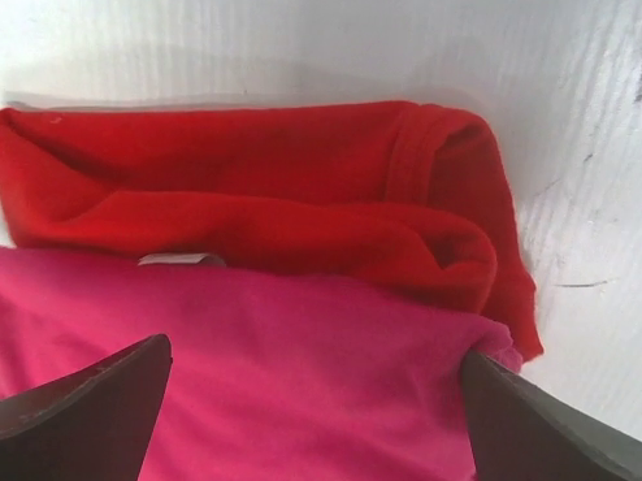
How far back from the lens is the spot at pixel column 196, row 60?
Options: 3.4 inches | 1.8 inches | 6.5 inches
-> 6.5 inches
How far back from the lens is the spot at pixel column 513, row 419?
Options: 19.3 inches | 6.9 inches | 11.5 inches | 4.1 inches
-> 4.1 inches
How far back from the lens is the spot at pixel column 567, row 238?
Options: 6.8 inches | 12.3 inches | 3.7 inches | 22.4 inches
-> 6.8 inches
